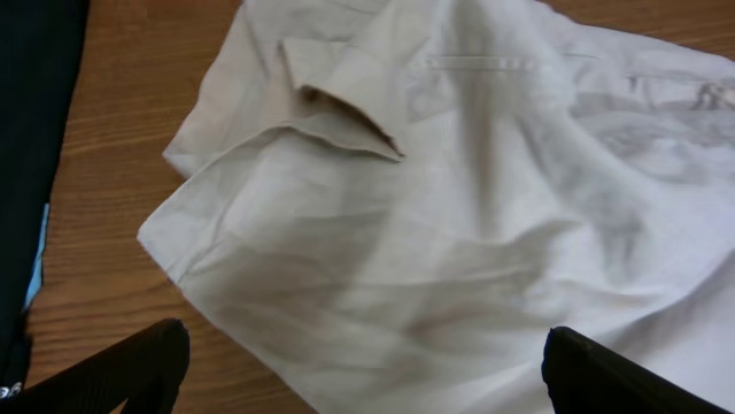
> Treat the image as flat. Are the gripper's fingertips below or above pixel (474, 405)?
The gripper's fingertips appear above pixel (474, 405) in the image.
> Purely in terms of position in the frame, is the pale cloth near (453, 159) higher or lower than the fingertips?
The pale cloth near (453, 159) is higher in the frame.
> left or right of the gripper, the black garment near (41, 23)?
Going by the photo, left.
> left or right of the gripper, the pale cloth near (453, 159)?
Going by the photo, right.
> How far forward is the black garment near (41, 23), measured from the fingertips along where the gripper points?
About 21.3cm along the axis.
